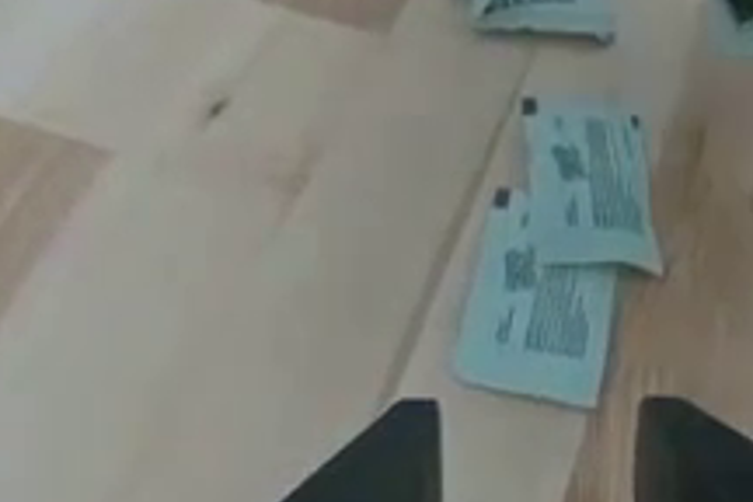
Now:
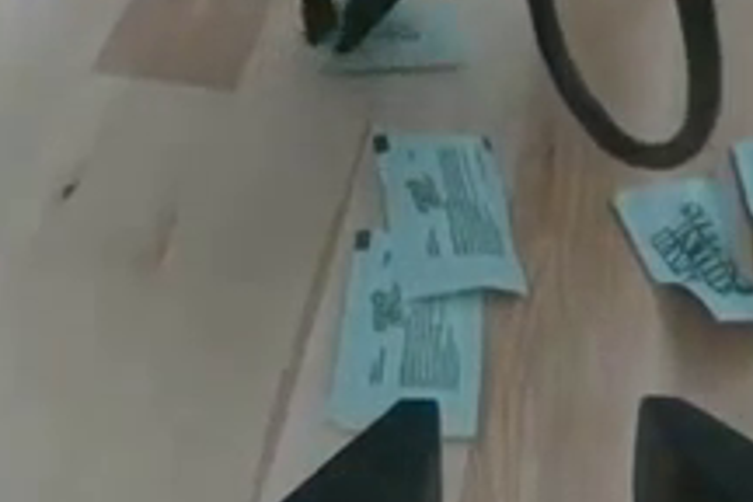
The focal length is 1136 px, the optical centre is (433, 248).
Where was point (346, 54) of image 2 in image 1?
[500, 11]
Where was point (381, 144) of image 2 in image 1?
[529, 107]
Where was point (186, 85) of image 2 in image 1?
[341, 21]
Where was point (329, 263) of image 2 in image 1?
[466, 216]
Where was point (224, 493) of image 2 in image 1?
[342, 426]
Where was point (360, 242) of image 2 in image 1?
[499, 200]
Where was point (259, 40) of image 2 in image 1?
out of view
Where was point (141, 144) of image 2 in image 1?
[291, 74]
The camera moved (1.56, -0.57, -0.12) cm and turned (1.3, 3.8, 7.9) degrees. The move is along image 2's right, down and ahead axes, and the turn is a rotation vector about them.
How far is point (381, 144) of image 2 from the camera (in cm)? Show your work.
In image 1: (529, 107)
Lens distortion: small
Without the rotation = (529, 107) rotated by (-1.3, -3.8, -7.9) degrees = (435, 127)
Parallax in x = 435 - 381 = 54 px
Pixels from centre = 435 - 433 = 2 px
Depth = (focal length · move right - pixels from centre · move ahead) / parallax = (1136 · 1.56 - 2 · (-0.12)) / 54 = (1772.16 - (-0.24)) / 54 = 1772.4 / 54 = 32.8 cm
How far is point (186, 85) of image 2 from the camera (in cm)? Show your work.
In image 1: (341, 21)
Lens distortion: small
Without the rotation = (341, 21) rotated by (-1.3, -3.8, -7.9) degrees = (237, 66)
Parallax in x = 237 - 186 = 51 px
Pixels from centre = 237 - 433 = -196 px
Depth = (focal length · move right - pixels from centre · move ahead) / parallax = (1136 · 1.56 - (-196) · (-0.12)) / 51 = (1772.16 - 23.52) / 51 = 1748.64 / 51 = 34.3 cm
